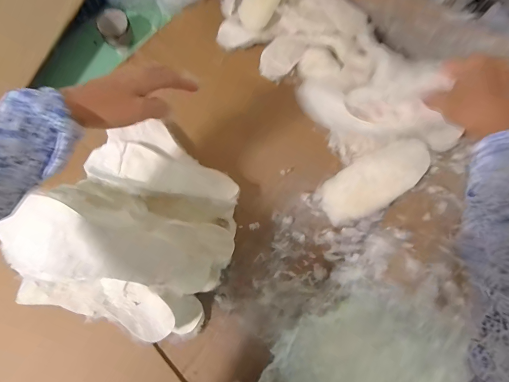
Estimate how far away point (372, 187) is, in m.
0.508
